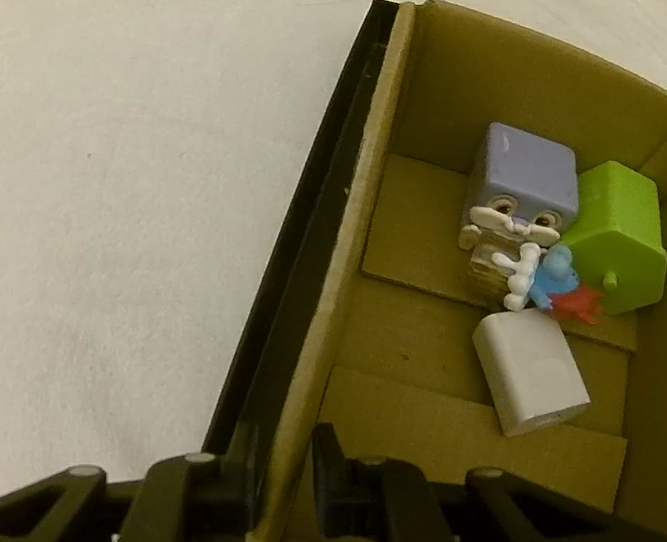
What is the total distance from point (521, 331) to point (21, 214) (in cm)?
23.1

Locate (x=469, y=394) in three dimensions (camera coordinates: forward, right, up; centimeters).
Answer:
(19.6, 5.3, -4.6)

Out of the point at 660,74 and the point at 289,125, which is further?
the point at 660,74

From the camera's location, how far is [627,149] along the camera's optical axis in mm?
190

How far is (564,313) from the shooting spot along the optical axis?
195mm

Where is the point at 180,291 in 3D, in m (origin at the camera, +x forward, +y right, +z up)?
(0.218, -0.064, -0.008)

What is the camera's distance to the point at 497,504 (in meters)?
0.077

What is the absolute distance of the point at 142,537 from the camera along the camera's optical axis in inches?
2.54

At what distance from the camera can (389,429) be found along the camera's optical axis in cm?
18.7

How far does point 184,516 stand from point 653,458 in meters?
0.181

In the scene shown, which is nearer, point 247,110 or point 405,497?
point 405,497

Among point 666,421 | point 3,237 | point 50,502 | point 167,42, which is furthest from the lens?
point 167,42

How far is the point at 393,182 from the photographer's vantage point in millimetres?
226

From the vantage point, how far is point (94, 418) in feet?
0.642

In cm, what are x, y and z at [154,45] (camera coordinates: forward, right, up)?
(27.0, -9.8, 12.9)

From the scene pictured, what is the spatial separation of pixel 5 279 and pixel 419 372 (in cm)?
18.9

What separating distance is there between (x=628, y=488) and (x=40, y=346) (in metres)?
0.256

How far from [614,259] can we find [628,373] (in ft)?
0.185

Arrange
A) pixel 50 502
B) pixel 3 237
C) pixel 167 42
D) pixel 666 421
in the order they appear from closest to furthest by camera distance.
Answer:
pixel 50 502, pixel 666 421, pixel 3 237, pixel 167 42

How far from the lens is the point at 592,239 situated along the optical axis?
18.5cm

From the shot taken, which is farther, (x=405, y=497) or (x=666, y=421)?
(x=666, y=421)

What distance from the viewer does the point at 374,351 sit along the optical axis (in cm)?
20.0

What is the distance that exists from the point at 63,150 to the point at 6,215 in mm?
44
